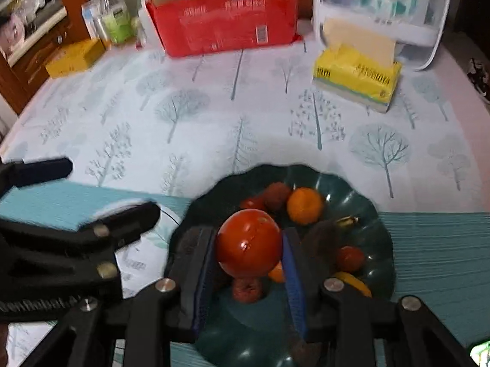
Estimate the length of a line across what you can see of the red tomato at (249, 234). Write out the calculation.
True size ≈ 3.1 cm
Endpoints: (249, 209), (249, 277)
Size in the image = 277 − 209 = 68 px
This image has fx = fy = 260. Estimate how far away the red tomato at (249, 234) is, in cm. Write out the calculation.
Depth = focal length × true size / size in the image = 260 × 3.1 / 68 = 11.9 cm
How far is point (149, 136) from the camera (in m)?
0.396
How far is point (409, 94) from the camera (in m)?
0.389
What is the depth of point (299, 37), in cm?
51.2
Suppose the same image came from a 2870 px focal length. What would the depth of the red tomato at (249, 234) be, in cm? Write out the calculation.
Depth = focal length × true size / size in the image = 2870 × 3.1 / 68 = 130.8 cm
